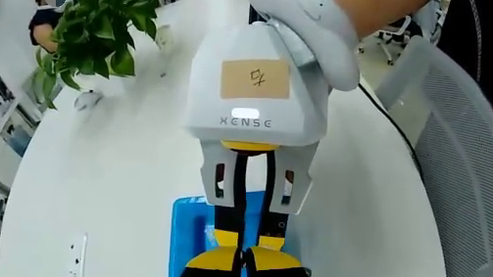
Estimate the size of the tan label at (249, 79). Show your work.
Physical span ≈ 2.6 cm
Opposite edges: (221, 79), (289, 79)
Apparent span = 289 - 221 = 68 px
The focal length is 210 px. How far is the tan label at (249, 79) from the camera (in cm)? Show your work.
Depth = focal length × physical span / apparent span = 210 × 2.6 / 68 = 8.0 cm
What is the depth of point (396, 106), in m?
0.324
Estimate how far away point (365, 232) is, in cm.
21.9
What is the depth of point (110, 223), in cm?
28.0
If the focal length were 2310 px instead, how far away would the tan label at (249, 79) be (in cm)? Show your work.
Depth = focal length × physical span / apparent span = 2310 × 2.6 / 68 = 88.3 cm
